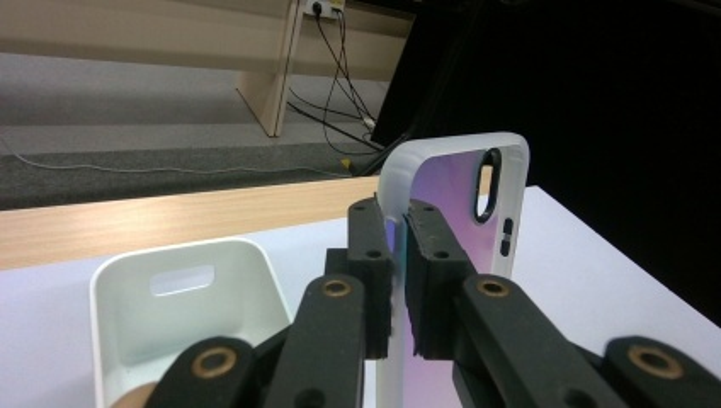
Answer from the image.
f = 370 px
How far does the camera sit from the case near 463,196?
7.0 inches.
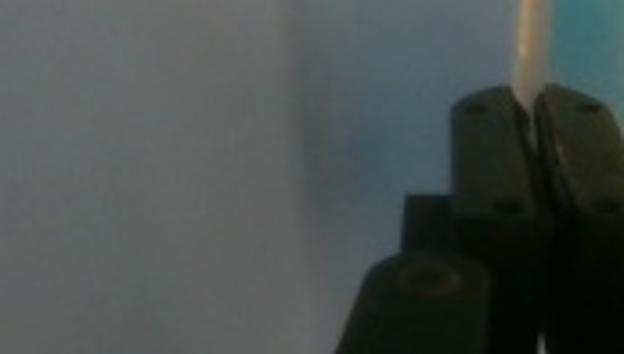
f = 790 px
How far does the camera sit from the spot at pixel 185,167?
5.7 inches.
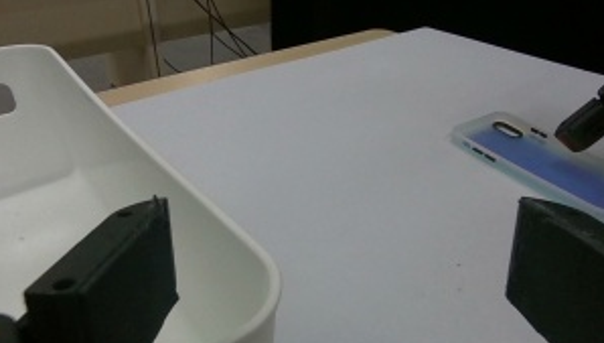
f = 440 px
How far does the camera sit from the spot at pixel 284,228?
11.4 inches.
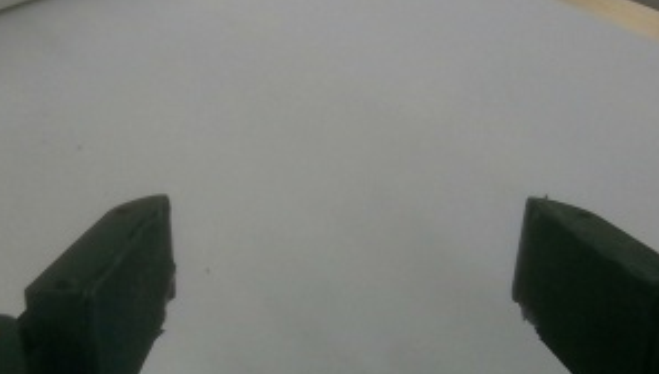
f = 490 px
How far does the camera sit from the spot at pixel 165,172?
9.3 inches.
